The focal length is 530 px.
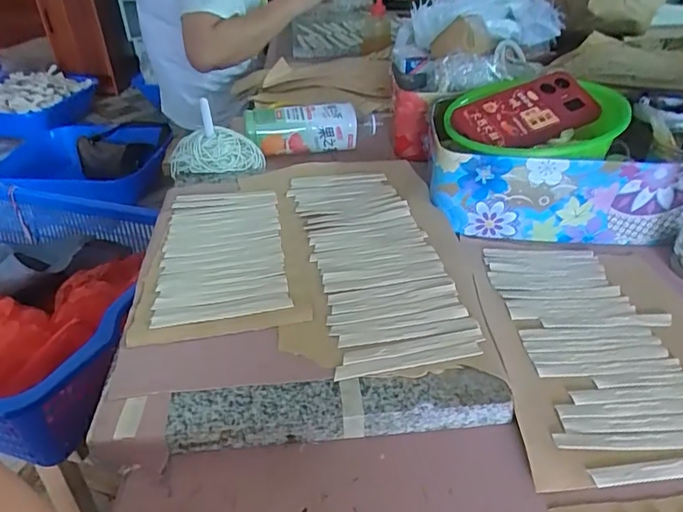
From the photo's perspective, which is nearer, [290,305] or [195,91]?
[290,305]

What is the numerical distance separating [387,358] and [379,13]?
94.1cm

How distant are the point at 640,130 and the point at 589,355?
0.37m

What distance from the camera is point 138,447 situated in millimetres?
360

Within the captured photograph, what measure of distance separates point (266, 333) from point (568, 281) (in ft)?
0.98

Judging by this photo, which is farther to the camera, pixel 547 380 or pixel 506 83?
pixel 506 83

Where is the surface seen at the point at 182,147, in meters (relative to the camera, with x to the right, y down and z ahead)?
(-0.203, -0.138, 0.670)

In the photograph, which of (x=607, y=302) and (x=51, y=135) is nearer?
(x=607, y=302)

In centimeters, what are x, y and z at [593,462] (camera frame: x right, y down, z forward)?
(17.4, 14.2, 36.2)

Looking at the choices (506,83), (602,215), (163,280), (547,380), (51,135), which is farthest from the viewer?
(51,135)

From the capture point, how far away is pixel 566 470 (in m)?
0.36

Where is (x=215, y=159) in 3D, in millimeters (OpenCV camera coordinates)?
(-159, -122, 665)

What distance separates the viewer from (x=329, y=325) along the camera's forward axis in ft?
1.43

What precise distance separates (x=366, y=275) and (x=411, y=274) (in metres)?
0.04

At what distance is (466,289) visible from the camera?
476 millimetres

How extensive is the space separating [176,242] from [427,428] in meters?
0.31

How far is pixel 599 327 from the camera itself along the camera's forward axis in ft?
1.53

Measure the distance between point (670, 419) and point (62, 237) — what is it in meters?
0.92

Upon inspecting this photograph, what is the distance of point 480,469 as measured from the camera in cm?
35.8

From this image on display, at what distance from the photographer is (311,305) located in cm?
44.9

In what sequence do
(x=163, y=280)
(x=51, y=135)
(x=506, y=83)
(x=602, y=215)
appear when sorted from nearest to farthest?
1. (x=163, y=280)
2. (x=602, y=215)
3. (x=506, y=83)
4. (x=51, y=135)

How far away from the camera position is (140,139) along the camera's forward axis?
2236mm

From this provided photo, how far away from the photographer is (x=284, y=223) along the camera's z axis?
56.9cm
